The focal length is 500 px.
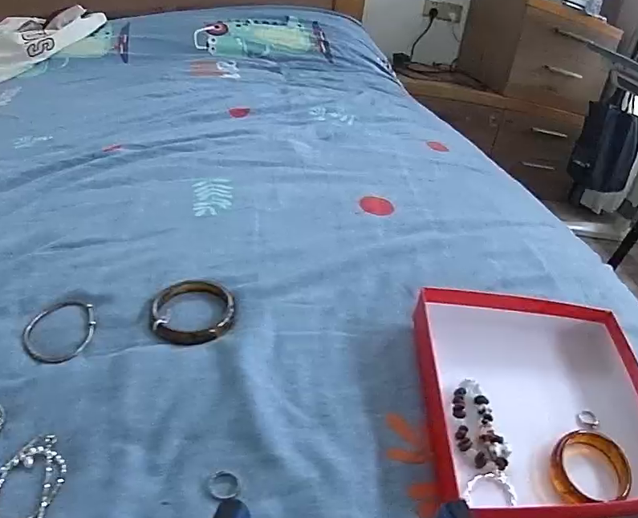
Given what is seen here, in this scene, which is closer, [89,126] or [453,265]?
[453,265]

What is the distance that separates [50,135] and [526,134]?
1.637 m

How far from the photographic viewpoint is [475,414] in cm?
35.7

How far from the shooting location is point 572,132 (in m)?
1.800

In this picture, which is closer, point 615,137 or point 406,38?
point 615,137

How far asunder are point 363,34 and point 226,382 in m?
1.440

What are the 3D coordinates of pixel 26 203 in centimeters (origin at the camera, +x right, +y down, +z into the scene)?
(-37.5, -9.4, 55.9)

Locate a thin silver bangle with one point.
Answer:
[59,332]

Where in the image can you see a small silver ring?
(587, 416)

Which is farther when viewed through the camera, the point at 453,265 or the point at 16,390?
the point at 453,265

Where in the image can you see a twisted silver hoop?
(491, 488)

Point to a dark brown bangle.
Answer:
[193,312]

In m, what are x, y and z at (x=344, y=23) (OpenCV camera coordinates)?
(0.071, -0.775, 1.474)

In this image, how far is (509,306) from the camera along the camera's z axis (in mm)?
431

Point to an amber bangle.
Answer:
[591,468]

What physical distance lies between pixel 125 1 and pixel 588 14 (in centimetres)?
164.2

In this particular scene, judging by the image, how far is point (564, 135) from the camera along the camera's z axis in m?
1.806

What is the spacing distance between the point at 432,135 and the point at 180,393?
2.444 feet

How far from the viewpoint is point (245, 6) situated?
1.480 m

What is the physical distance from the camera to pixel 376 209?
61.4 cm

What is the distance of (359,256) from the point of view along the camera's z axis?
0.517m

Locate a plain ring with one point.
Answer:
(224, 484)

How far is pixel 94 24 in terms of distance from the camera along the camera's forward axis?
1268mm
